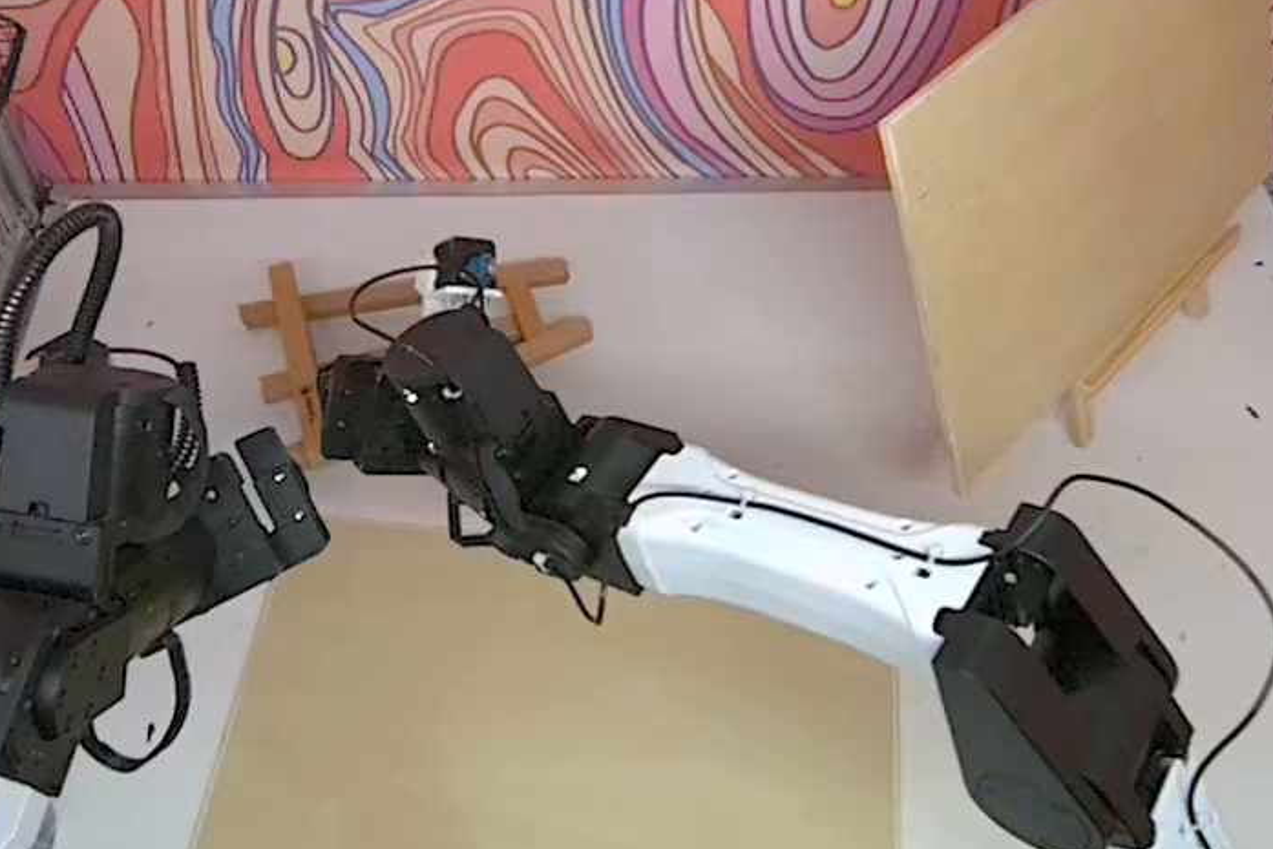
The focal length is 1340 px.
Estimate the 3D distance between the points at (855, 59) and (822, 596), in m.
0.687
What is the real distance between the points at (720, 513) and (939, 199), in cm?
27.8
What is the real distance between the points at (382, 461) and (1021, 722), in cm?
41.0
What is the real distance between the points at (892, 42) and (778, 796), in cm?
63.2
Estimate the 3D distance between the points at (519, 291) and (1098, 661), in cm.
63.9
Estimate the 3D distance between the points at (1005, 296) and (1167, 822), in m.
0.350
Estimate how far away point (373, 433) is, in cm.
79.1
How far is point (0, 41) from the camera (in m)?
0.870
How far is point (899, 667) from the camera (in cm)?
58.0
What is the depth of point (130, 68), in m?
1.160
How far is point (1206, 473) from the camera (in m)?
1.033
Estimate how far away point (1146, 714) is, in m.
0.579
